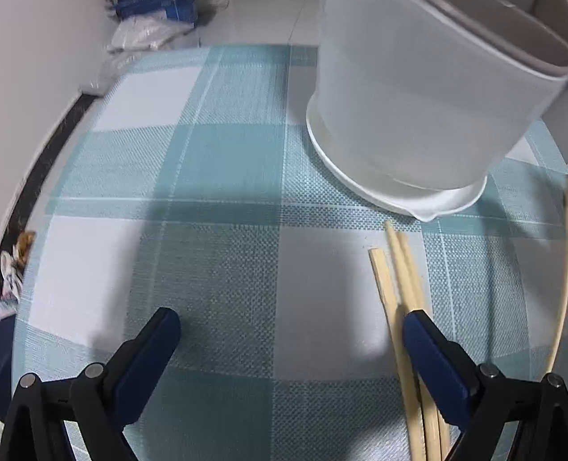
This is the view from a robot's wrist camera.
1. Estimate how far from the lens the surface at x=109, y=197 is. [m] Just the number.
0.139
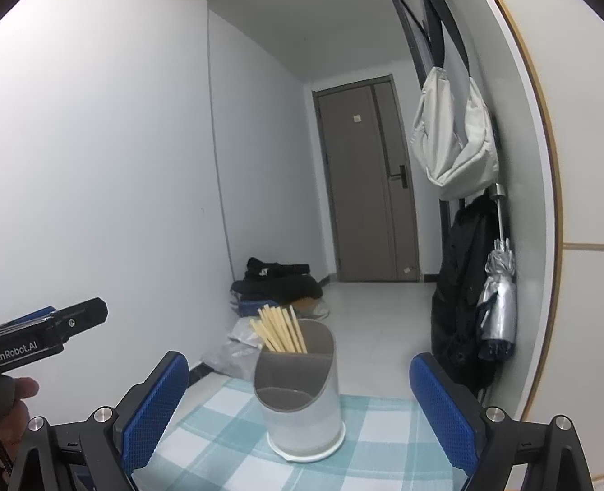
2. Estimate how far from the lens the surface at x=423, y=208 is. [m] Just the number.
2.369
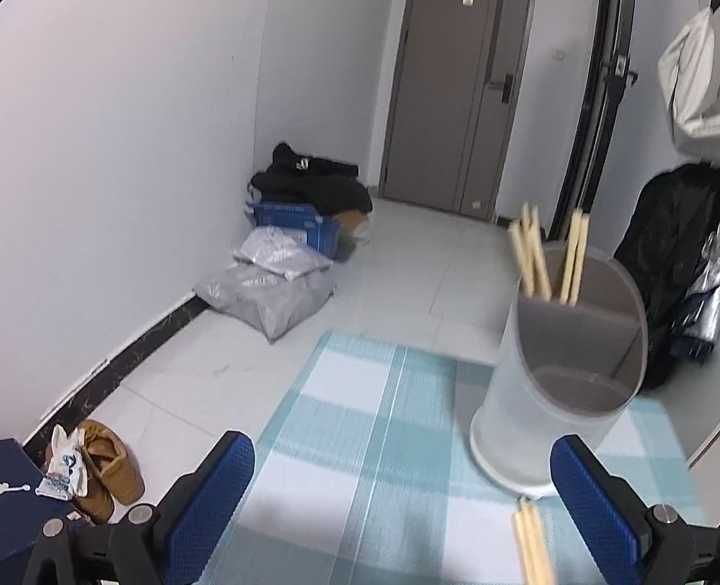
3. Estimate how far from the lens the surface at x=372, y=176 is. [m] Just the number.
2.611
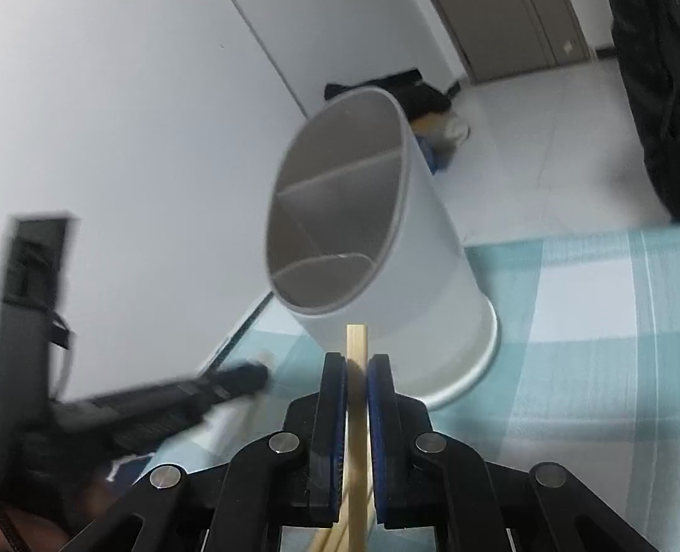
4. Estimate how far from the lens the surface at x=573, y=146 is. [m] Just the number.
1.149
